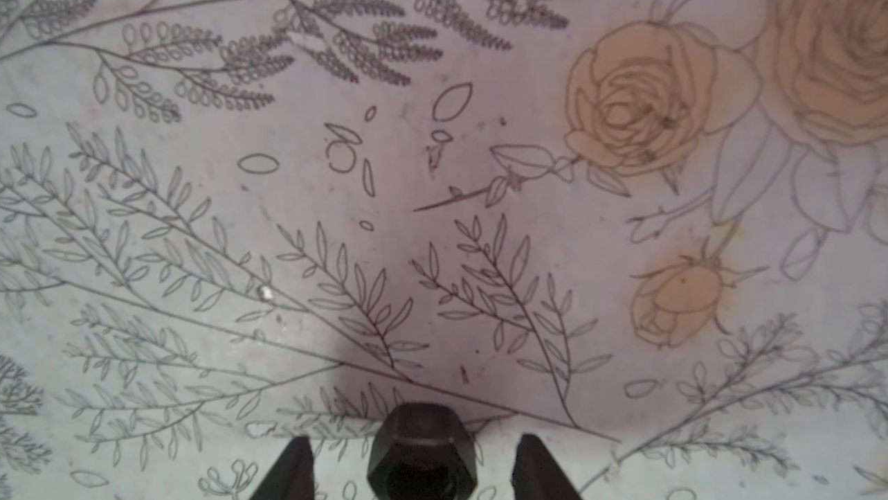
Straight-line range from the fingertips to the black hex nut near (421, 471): 0.6 centimetres.
